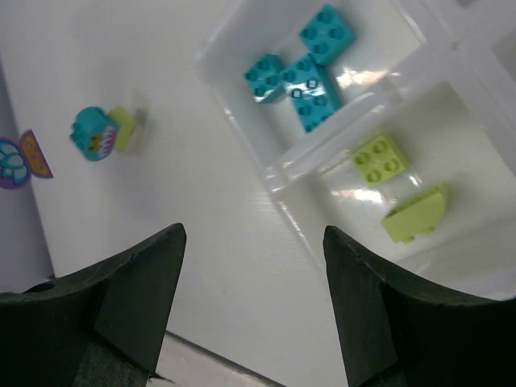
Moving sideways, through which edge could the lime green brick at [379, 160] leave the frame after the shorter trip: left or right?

right

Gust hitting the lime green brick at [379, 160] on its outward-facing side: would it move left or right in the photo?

left

